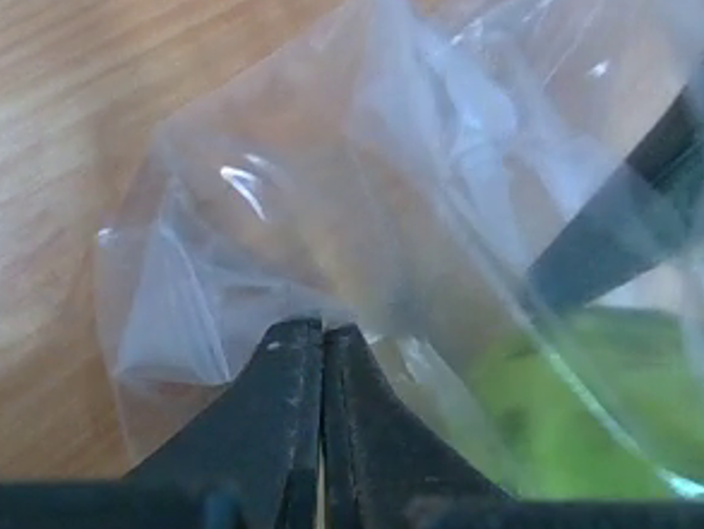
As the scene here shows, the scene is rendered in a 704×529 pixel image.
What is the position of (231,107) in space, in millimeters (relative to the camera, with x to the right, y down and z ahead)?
(-18, -24, 143)

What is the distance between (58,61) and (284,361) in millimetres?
51

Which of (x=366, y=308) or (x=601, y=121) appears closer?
(x=366, y=308)

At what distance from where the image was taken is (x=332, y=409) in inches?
4.14

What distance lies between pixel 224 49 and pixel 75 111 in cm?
2.6

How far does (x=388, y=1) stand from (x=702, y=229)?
65mm

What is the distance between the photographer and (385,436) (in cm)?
9.5

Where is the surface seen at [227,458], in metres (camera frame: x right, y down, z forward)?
(-0.012, 0.018, 0.088)

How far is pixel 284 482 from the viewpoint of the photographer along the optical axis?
82 mm

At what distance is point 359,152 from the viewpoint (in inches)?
6.15

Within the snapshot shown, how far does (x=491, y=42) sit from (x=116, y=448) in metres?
0.100

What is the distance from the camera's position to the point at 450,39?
0.558 feet

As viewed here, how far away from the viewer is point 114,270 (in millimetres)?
132

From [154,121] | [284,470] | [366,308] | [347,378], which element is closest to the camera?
[284,470]

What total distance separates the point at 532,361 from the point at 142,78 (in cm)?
8.5

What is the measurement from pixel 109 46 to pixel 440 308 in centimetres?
7.0

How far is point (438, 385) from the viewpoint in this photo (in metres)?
0.162

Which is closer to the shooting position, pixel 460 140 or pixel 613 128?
pixel 460 140

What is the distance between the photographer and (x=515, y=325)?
16.9 centimetres

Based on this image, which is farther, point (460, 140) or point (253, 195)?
point (460, 140)

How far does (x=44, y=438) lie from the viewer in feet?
0.416

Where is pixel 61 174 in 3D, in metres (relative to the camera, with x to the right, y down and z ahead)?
(-0.039, -0.012, 0.126)

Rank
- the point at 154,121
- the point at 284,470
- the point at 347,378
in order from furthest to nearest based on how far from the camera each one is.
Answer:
the point at 154,121 → the point at 347,378 → the point at 284,470
